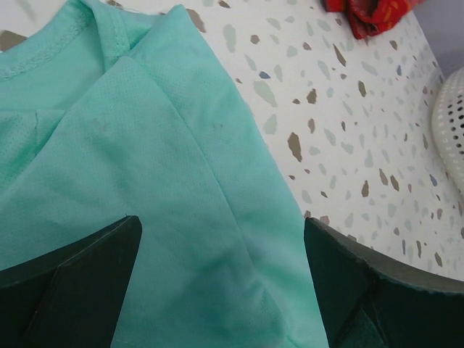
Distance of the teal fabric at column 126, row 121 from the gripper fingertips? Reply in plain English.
Right now, the teal fabric at column 126, row 121 is 0.072 m from the gripper tips.

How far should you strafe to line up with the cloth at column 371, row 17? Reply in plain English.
The side offset from the fingertips to the cloth at column 371, row 17 works out to 0.153 m right.

